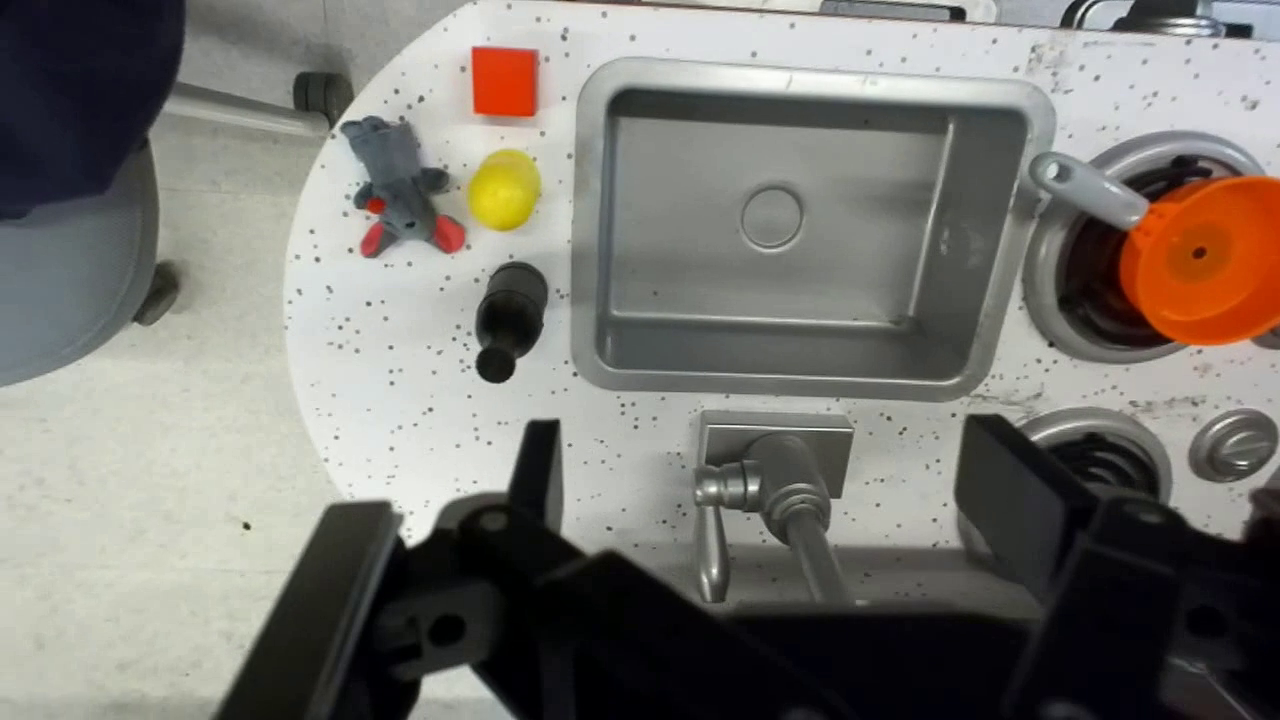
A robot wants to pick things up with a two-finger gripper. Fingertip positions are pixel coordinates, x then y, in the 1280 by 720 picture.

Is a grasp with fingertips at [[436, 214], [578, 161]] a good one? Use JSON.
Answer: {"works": true}

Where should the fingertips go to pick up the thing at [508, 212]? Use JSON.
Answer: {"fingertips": [[460, 156], [551, 219]]}

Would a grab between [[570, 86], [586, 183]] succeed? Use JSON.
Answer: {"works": false, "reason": "misses"}

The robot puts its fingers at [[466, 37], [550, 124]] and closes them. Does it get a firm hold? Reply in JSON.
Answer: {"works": true}

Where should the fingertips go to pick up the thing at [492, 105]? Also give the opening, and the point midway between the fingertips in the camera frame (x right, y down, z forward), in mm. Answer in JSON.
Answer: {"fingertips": [[456, 79], [559, 81]], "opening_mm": 50, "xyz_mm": [-63, -136, 357]}

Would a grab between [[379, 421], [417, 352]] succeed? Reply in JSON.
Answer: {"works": false, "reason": "misses"}

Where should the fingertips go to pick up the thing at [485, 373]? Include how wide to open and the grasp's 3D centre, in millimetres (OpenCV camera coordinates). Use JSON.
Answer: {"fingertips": [[487, 303], [520, 374]], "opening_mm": 37, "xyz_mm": [-62, -10, 336]}

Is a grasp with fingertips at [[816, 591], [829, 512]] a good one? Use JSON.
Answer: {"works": true}

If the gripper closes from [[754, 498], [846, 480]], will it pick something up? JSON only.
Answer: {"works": false, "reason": "misses"}

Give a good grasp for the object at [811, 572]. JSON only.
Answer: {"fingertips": [[767, 559], [859, 541]]}

